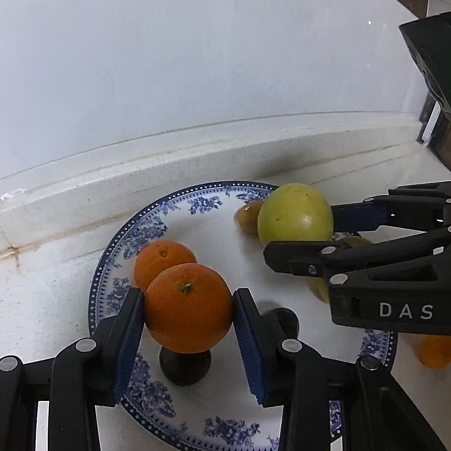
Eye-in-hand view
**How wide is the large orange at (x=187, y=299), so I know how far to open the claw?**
Best guess: 3.6 centimetres.

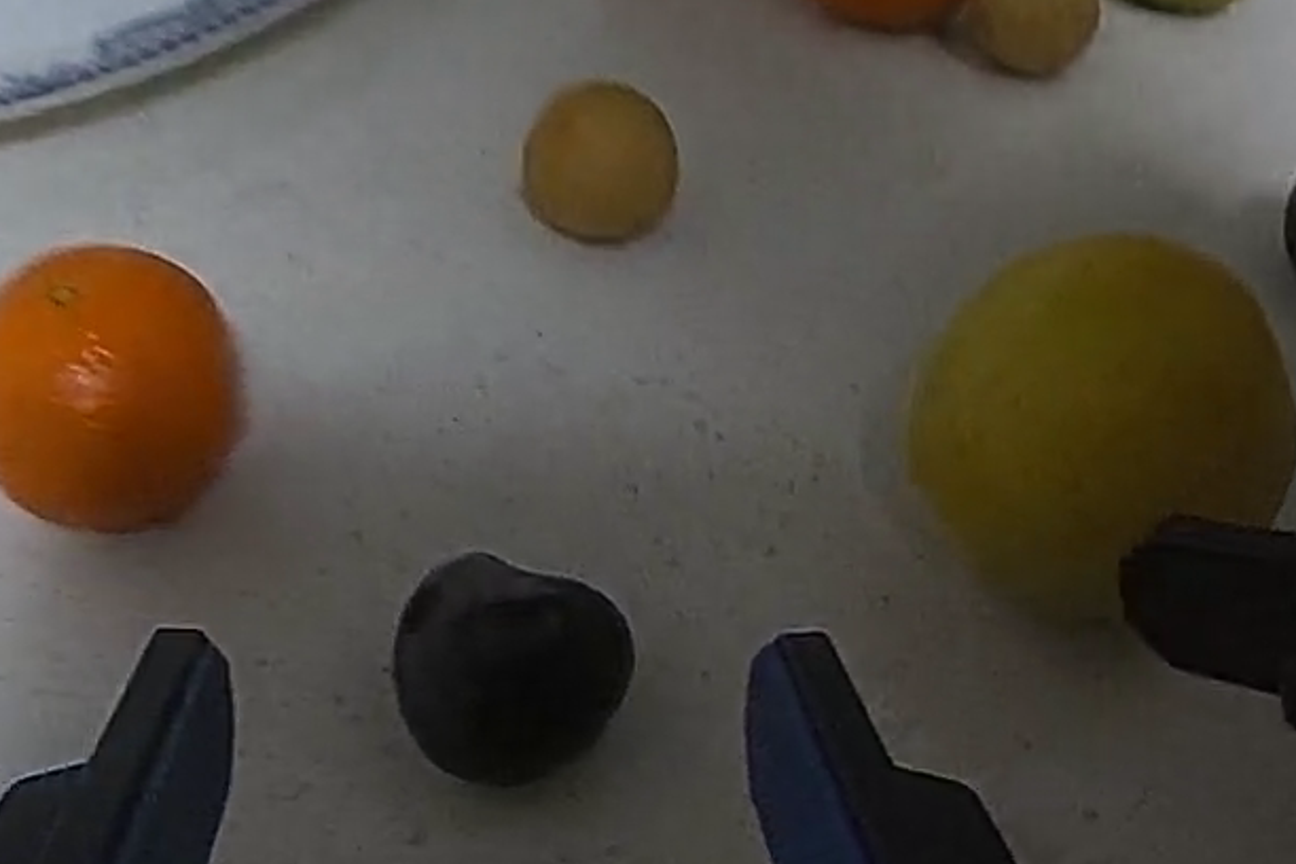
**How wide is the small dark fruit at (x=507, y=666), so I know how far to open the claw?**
Best guess: 2.6 centimetres.

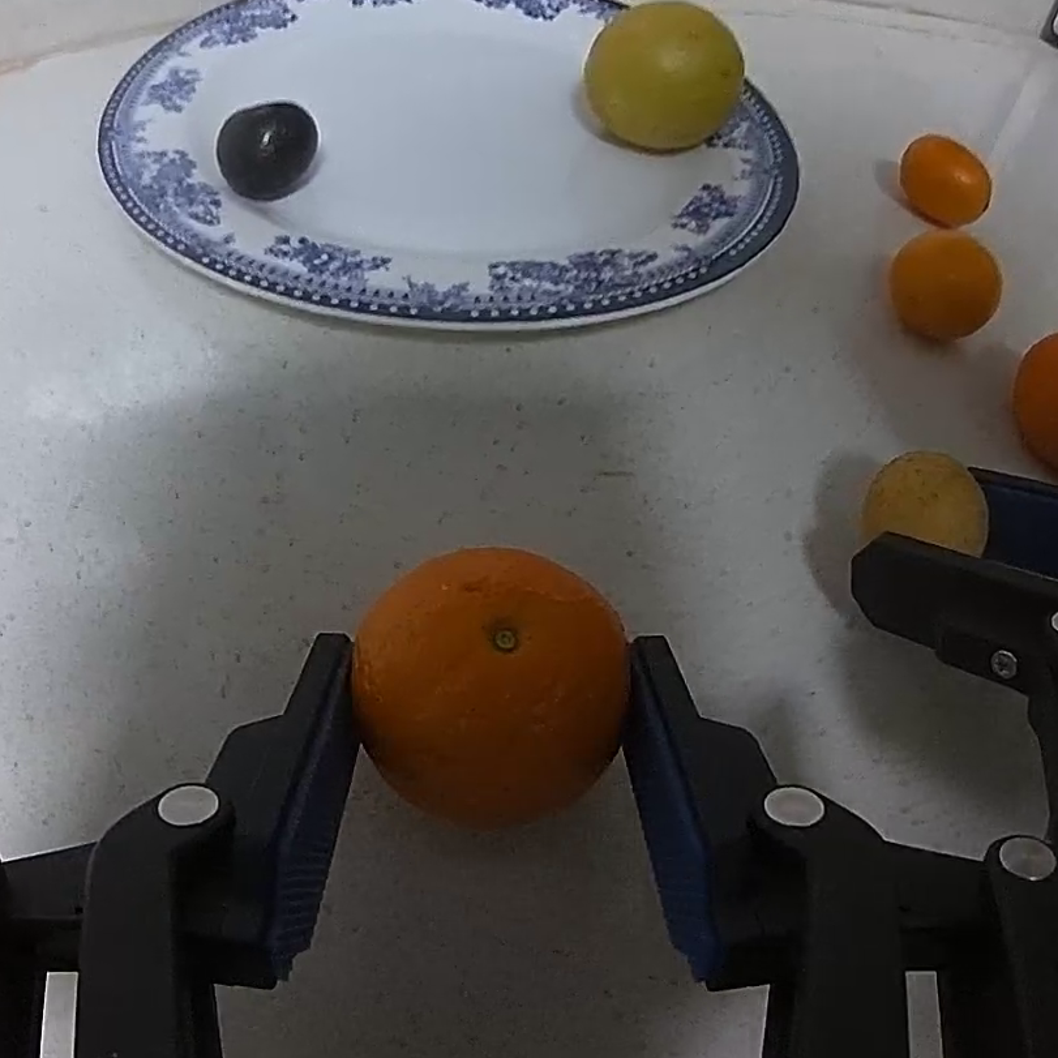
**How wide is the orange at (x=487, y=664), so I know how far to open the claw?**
Best guess: 3.7 centimetres.

